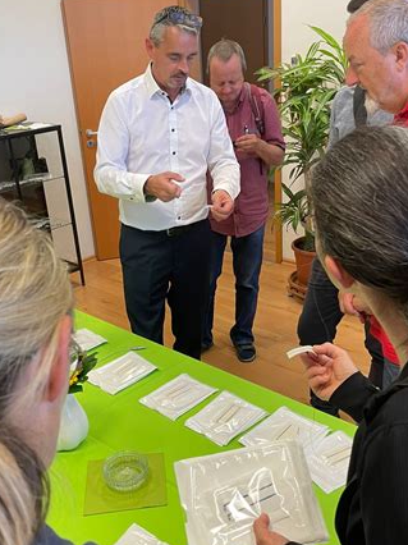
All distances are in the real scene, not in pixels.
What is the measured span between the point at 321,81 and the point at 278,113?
1.43 ft

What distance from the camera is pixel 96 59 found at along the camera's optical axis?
14.0ft

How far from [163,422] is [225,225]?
1.69 meters

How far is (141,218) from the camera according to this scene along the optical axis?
236 centimetres

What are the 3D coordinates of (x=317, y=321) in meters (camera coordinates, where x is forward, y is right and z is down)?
(2.36, 0.48, 0.21)

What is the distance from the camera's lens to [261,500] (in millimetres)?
1169

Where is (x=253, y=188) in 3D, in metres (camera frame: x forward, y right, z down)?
(3.05, 0.27, -0.46)

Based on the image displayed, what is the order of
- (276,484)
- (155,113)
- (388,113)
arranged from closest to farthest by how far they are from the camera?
(276,484) < (388,113) < (155,113)

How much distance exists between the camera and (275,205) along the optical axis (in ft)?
13.5

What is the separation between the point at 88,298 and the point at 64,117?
1453 millimetres

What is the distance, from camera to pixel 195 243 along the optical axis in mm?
2467

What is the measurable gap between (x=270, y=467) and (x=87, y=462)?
1.48ft

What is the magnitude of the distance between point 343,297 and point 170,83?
56.2 inches

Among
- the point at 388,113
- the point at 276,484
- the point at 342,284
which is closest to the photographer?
the point at 342,284

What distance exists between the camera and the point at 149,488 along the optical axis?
125 centimetres

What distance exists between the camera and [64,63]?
166 inches

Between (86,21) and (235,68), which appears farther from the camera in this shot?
(86,21)

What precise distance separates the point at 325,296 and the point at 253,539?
1.35m

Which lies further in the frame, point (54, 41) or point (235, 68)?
point (54, 41)

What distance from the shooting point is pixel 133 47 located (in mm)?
4383

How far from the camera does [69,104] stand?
433cm

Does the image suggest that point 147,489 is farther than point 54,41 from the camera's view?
No

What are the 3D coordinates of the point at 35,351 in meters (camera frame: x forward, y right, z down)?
(0.55, -0.17, 0.08)
